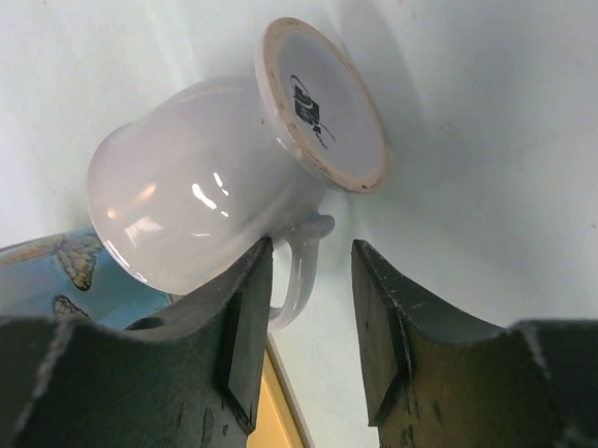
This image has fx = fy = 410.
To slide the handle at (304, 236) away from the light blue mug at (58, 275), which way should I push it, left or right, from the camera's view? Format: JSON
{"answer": "right"}
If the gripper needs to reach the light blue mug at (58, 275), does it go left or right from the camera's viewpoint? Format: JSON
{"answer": "left"}
